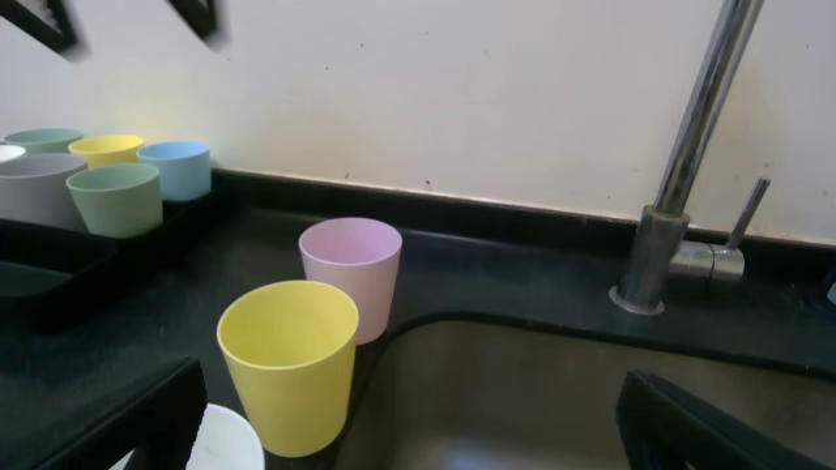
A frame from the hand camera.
Input: If the gripper traveled in a straight line from the camera to each object, which trip would be shorter, the pink cup at pixel (350, 274) or the white cup at pixel (229, 438)?
Output: The white cup.
Input: Does the white cup at pixel (229, 438) fall short of being as far from the camera as the pink cup at pixel (350, 274)?
Output: Yes.
Input: Starting at the pink cup at pixel (350, 274) and applying the offset to the faucet twice, on which side of the faucet do you land, right or left?
Output: Right.
Input: Someone sees this photo directly on a screen. Which half, left or right, should they look at to find the faucet?
Output: Right.
Input: From the point of view of a person staring straight into this camera, is the blue cup at pixel (174, 167) toward their left or right?
Output: Right.
Input: Someone behind the camera is looking at the pink cup at pixel (350, 274). Which way should they turn their head to see the blue cup at pixel (174, 167), right or left?
Output: Left.
